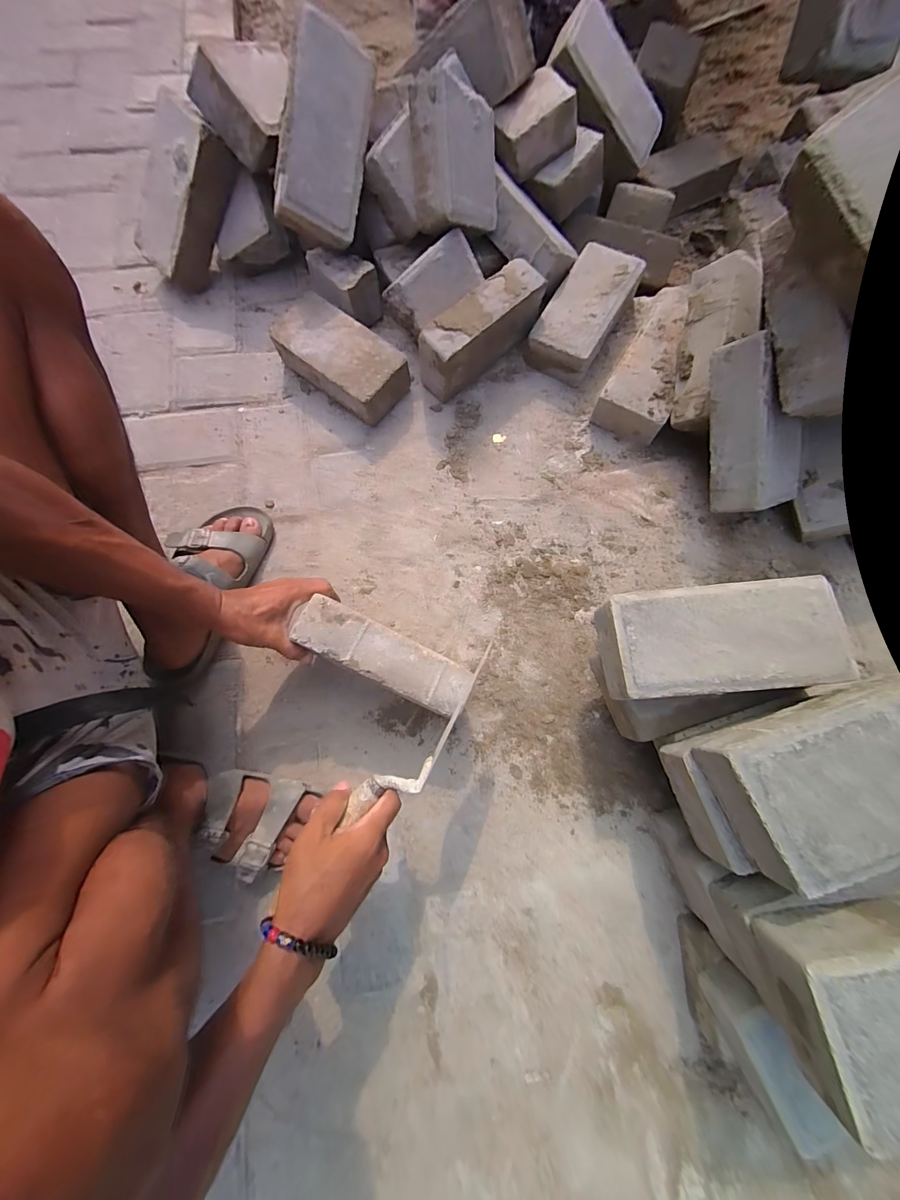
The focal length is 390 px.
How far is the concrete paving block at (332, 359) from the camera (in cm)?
64.4
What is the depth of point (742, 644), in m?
0.364
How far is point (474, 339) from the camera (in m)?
0.599
